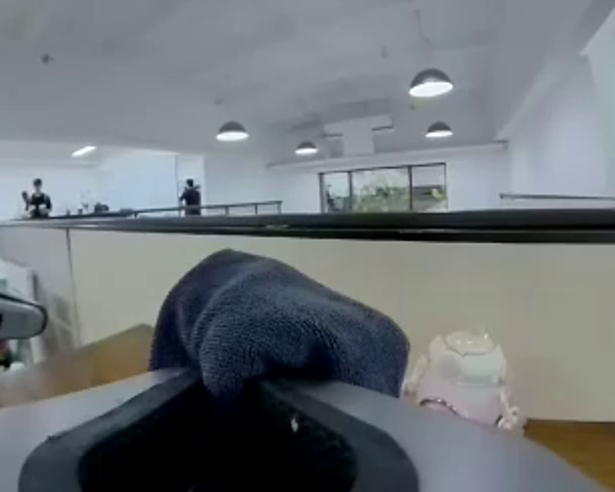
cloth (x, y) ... column 276, row 322
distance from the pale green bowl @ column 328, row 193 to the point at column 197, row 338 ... Pale green bowl not visible
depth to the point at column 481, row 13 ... 320.6 centimetres
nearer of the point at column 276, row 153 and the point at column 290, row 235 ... The point at column 290, row 235
